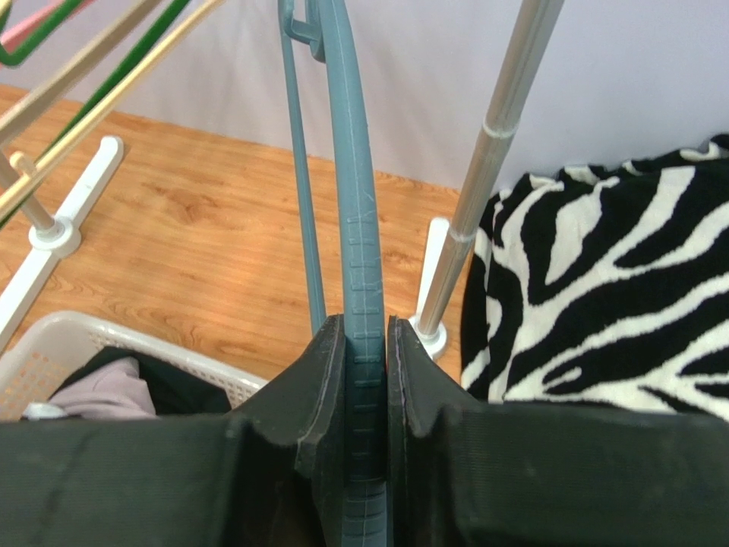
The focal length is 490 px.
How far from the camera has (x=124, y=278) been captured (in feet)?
2.184

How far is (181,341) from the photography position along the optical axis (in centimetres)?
62.5

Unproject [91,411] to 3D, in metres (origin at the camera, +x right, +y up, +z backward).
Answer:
(-0.242, -0.122, -0.430)

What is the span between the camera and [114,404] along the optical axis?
0.435m

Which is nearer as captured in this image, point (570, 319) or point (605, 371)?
point (605, 371)

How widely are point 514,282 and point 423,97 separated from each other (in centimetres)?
26.8

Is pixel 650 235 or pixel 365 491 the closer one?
pixel 365 491

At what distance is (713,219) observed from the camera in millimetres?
491

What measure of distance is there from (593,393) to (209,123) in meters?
0.677

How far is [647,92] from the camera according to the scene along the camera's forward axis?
0.559 metres

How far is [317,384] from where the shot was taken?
0.092m

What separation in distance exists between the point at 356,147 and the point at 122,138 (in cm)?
78.9

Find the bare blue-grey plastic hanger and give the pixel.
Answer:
(358,228)

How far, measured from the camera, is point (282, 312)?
25.74 inches

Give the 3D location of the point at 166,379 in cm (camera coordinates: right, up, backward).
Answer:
(-19.9, -10.6, -49.0)

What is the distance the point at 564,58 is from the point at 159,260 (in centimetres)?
57.6

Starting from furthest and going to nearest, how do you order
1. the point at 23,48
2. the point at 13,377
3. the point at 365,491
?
the point at 13,377 → the point at 23,48 → the point at 365,491

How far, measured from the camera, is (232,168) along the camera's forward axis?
2.536 feet
